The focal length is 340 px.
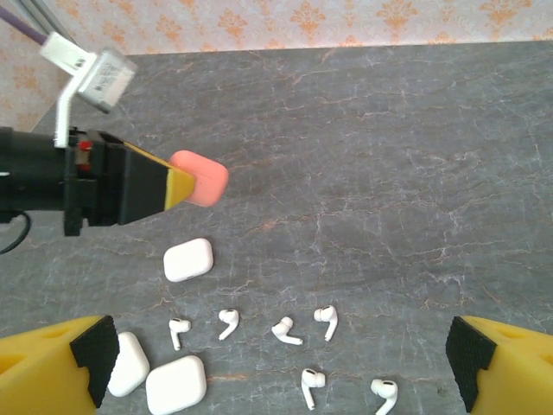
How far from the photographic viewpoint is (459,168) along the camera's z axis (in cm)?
39.3

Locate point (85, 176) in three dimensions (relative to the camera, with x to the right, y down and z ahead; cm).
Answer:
(-13.5, -1.9, 23.2)

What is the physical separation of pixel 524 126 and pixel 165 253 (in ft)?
1.501

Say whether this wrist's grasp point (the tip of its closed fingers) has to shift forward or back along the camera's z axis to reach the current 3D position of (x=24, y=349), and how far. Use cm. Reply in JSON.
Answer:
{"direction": "back", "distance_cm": 2.3}

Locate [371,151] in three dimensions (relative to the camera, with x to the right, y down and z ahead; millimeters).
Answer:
(117, -68, 435)

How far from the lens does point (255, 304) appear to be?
366mm

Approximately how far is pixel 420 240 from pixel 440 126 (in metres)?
0.165

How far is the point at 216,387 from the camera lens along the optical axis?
1.088 feet

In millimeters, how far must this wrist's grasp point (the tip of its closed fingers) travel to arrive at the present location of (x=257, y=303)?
283

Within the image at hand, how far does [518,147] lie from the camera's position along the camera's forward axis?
15.30 inches

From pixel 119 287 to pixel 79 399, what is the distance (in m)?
0.378

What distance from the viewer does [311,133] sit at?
47.5 cm

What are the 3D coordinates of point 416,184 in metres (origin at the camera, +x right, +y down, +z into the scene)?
(0.159, -0.024, 0.395)

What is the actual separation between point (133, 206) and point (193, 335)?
0.177m

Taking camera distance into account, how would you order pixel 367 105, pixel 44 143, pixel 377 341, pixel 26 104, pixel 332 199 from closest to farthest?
pixel 44 143
pixel 377 341
pixel 332 199
pixel 367 105
pixel 26 104

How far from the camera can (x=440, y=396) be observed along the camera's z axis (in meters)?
0.286

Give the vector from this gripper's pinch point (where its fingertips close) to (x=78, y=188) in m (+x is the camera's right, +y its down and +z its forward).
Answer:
(-0.137, -0.046, 0.133)

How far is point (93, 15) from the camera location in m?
0.691

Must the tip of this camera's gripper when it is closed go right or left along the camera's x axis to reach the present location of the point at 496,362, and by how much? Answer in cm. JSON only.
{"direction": "right", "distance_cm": 4.7}

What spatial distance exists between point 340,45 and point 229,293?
0.452 meters

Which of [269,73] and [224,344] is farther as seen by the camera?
[269,73]

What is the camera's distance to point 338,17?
1.789 feet

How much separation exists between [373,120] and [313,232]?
18.4cm

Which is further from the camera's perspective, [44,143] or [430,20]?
[430,20]

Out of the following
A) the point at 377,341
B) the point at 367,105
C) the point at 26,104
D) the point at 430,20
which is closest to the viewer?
the point at 377,341

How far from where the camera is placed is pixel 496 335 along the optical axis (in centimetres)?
7.6

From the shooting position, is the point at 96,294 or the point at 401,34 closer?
the point at 96,294
